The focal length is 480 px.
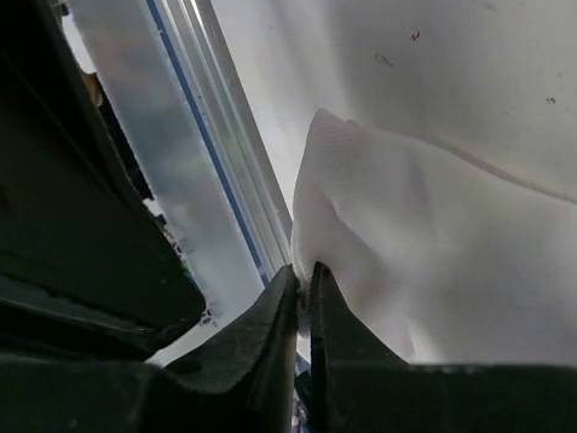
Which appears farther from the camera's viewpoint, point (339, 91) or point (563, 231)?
point (339, 91)

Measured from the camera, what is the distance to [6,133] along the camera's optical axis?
3.19 inches

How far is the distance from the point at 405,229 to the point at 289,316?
1.85 inches

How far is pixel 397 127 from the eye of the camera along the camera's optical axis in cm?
12.7

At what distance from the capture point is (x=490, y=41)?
0.088 m

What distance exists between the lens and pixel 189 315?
3.42 inches

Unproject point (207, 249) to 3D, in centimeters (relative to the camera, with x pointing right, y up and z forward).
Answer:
(-8.4, -3.5, 50.8)

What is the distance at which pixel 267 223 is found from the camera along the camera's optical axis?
27.0 centimetres

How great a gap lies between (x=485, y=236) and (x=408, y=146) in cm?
3.0

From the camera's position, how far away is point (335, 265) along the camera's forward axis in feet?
0.499

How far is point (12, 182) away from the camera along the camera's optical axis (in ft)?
0.253

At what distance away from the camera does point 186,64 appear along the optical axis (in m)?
0.267

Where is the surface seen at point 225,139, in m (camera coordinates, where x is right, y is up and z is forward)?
(-0.034, 0.042, 0.267)

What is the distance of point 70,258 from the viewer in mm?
77

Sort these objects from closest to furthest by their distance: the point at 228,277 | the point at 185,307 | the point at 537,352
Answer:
the point at 185,307 → the point at 537,352 → the point at 228,277

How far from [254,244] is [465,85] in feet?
0.735

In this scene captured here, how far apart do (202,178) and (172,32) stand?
126 mm

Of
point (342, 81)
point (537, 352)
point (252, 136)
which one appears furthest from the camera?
point (252, 136)

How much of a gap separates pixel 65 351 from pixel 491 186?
0.093 meters

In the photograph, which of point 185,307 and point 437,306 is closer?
point 185,307

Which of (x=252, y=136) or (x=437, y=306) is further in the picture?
(x=252, y=136)

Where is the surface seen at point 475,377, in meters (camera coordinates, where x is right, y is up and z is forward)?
(0.013, -0.012, 0.033)

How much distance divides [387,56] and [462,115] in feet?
0.087
